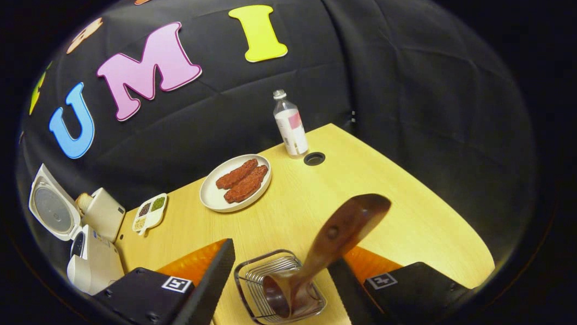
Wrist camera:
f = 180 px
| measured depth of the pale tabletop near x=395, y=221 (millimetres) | 223 |
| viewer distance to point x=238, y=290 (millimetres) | 189 |
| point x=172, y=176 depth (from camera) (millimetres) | 557 |
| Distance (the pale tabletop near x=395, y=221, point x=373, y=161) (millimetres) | 163 |
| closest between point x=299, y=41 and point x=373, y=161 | point x=373, y=161 |
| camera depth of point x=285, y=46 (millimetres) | 507 |
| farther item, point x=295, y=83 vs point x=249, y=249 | point x=295, y=83 |
